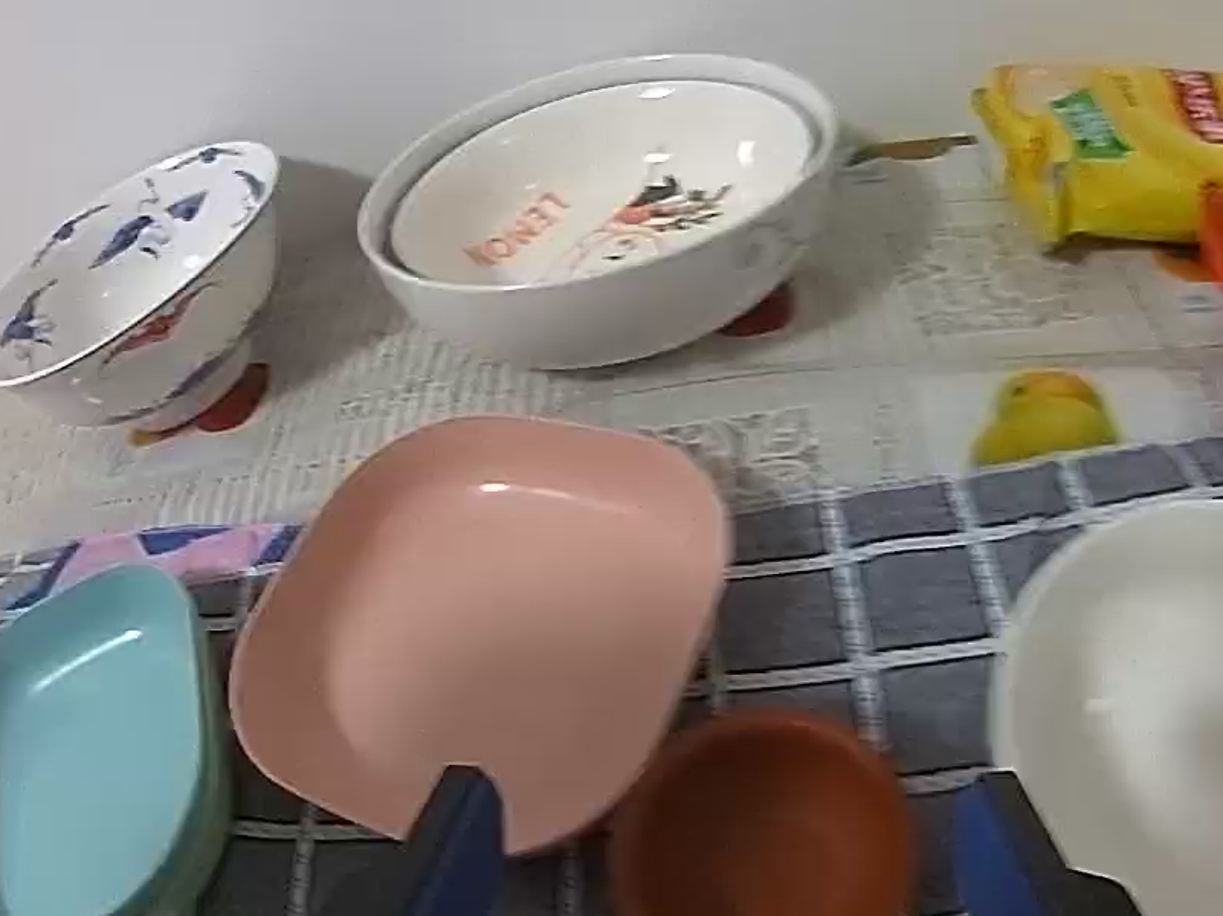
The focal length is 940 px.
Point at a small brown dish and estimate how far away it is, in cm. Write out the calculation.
Location: (767, 834)
Edge pixels: (609, 854), (913, 854)
Size in pixels = 913 − 609 = 304 px
Physical size ≈ 7.1 cm
Distance = focal length × physical size / size in pixels = 940 × 7.1 / 304 = 22.0 cm
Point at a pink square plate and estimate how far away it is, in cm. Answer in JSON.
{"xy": [503, 593], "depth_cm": 29.5}
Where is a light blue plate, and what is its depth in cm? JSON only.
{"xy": [70, 738], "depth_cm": 27.5}
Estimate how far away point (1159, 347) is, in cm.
33.8
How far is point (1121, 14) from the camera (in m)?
0.409
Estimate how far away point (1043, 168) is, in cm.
35.3
